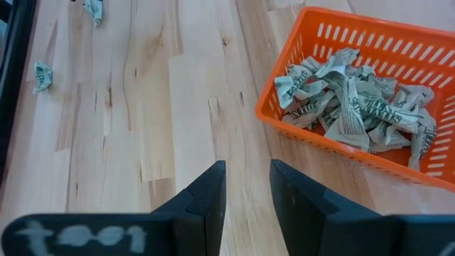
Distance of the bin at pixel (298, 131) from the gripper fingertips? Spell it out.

Three inches

